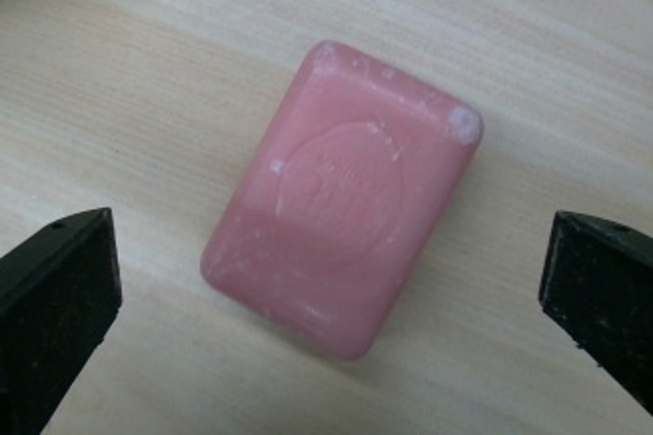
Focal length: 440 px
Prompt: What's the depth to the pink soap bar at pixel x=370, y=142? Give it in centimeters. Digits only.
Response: 11.1

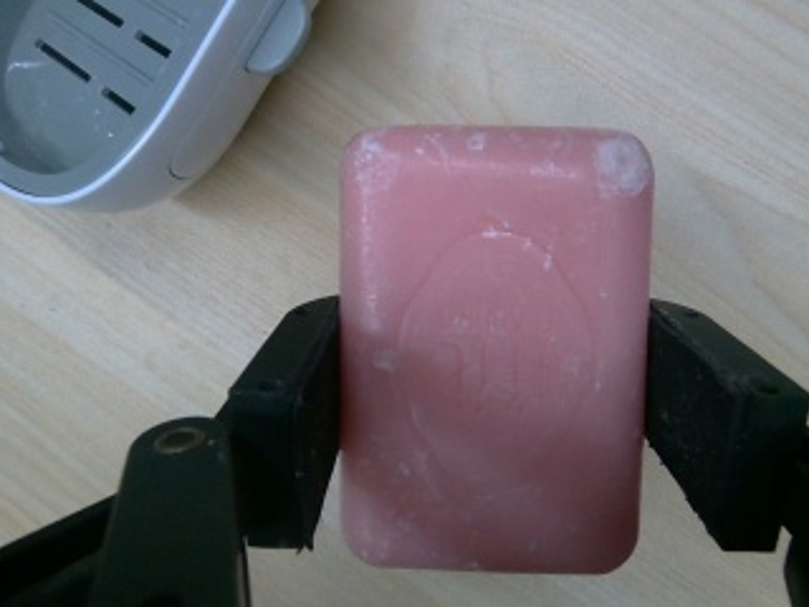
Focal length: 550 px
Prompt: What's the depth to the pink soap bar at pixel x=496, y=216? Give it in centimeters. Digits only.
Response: 8.3

